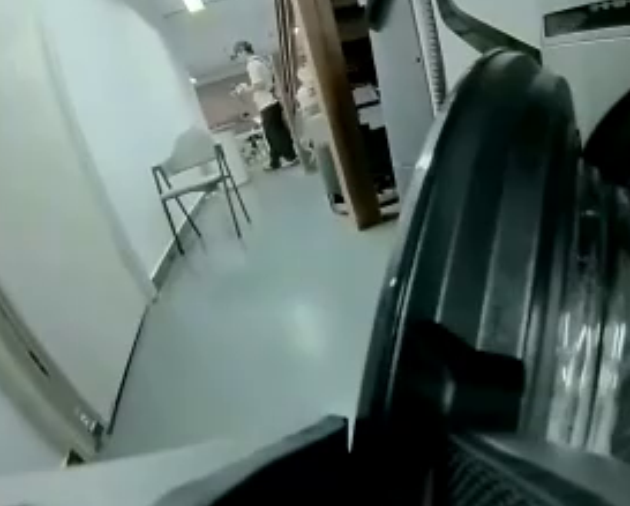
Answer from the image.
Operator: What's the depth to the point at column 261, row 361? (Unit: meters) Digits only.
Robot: 1.16
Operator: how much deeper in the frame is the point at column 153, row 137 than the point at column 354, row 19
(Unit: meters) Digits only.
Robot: 0.99
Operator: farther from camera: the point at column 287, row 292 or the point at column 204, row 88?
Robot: point at column 204, row 88
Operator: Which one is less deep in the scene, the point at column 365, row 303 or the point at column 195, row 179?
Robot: point at column 365, row 303
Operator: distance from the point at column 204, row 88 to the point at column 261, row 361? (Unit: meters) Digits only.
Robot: 4.26
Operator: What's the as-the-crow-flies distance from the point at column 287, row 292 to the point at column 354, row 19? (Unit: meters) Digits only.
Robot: 1.50
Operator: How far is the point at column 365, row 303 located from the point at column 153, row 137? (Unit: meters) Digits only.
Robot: 2.36
